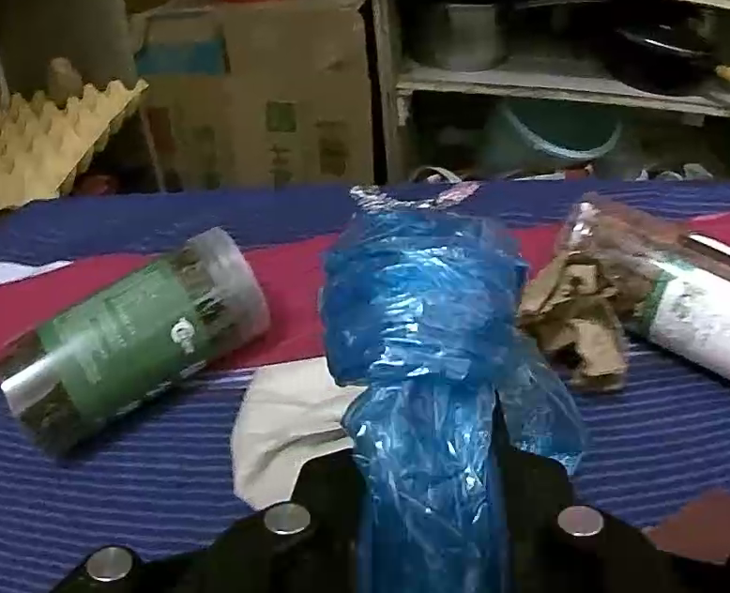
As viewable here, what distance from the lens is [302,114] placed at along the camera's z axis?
0.770 metres

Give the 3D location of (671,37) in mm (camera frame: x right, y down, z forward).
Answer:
(478, -412, 760)

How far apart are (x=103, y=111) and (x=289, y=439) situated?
2.103ft

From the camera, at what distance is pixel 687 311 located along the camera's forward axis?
0.228 metres

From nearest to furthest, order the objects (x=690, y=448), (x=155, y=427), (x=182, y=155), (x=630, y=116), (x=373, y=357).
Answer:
(x=373, y=357) < (x=690, y=448) < (x=155, y=427) < (x=182, y=155) < (x=630, y=116)

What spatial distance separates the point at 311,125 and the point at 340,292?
708mm

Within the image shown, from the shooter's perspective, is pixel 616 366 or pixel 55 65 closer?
pixel 616 366

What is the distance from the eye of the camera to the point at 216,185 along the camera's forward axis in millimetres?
878

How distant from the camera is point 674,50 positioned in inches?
29.16

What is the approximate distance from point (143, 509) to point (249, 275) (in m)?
0.116

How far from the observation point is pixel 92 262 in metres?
0.331

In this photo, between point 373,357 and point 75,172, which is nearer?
point 373,357

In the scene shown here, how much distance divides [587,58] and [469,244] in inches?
38.30

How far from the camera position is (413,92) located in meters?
0.930

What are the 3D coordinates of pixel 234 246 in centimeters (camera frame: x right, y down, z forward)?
(-6.1, -2.3, 26.7)

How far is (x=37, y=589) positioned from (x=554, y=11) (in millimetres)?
1125

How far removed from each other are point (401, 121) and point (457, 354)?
33.48 inches

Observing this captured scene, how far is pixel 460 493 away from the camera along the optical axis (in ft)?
0.303

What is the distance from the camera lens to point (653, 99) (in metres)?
0.814

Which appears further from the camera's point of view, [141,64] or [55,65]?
[141,64]

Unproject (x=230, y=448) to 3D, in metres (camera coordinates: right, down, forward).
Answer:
(-0.060, 0.067, 0.246)

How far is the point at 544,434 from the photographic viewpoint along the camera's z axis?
12.7cm

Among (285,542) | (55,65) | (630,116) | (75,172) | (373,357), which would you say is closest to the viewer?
(285,542)
